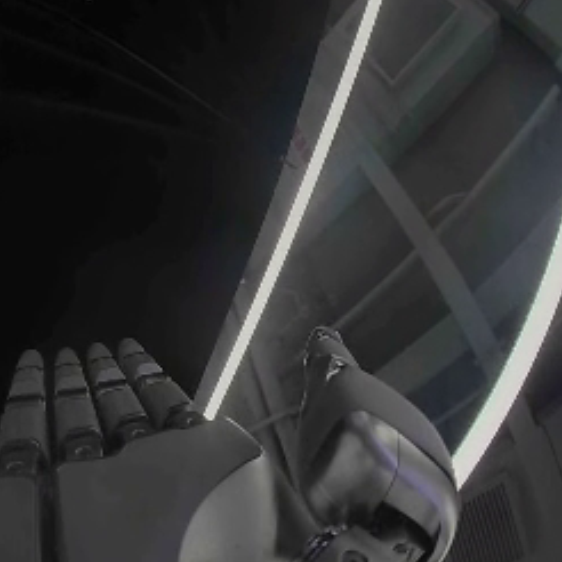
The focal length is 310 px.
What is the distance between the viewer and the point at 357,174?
7.391 ft

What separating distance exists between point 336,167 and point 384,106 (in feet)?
1.771

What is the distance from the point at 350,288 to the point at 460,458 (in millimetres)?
1230

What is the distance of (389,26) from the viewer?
2103mm

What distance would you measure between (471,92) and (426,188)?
697 mm

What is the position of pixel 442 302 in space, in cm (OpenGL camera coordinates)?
(111.6, -13.3, -202.4)

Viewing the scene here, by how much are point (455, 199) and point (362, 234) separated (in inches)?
27.55

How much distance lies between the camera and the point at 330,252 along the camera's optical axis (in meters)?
2.346

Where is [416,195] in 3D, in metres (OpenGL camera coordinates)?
(0.980, 0.461, -2.085)

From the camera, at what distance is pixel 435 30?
198.6 cm

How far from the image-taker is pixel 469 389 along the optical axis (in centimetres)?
194.4

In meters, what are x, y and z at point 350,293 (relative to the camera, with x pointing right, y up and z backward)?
(0.519, -0.078, -2.288)

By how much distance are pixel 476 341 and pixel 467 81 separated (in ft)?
4.795

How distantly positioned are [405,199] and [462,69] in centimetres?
93.9

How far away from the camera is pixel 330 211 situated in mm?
2342

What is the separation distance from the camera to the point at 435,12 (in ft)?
6.472

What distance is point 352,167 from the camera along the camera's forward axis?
7.429 feet

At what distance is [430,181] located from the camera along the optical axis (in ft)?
6.721
